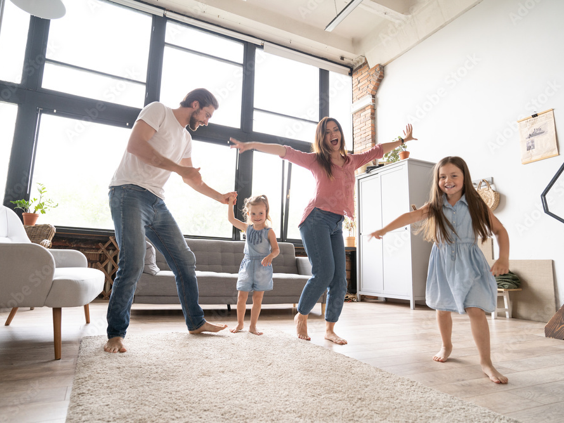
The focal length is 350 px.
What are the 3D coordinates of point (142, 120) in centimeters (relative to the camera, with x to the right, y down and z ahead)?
(-67, -43, 164)

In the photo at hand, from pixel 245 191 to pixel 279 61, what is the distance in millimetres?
2454

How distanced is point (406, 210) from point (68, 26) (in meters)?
4.89

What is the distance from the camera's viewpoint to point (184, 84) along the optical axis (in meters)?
5.10

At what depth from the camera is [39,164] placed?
4.12 meters

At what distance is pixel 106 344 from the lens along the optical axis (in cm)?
161

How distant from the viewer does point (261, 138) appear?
216 inches

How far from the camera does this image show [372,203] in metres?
4.85

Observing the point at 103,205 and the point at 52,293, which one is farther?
the point at 103,205

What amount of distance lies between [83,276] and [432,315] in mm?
3123

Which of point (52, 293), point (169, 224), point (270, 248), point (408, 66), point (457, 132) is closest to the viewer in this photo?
point (52, 293)

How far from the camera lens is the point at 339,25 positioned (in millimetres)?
5793

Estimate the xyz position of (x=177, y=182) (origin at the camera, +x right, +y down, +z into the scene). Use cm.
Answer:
(-148, -41, 491)

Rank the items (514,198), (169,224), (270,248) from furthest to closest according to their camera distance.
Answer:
(514,198)
(270,248)
(169,224)

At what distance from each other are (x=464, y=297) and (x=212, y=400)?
3.62 ft

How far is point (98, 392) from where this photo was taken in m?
1.07

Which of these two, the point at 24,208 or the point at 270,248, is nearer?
the point at 270,248

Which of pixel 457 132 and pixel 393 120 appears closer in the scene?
pixel 457 132

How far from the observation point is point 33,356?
1.55 metres

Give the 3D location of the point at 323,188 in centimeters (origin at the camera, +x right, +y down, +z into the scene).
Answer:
(24, -13, 203)

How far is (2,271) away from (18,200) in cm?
304

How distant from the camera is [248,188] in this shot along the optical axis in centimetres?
520

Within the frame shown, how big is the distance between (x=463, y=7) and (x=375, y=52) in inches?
61.6
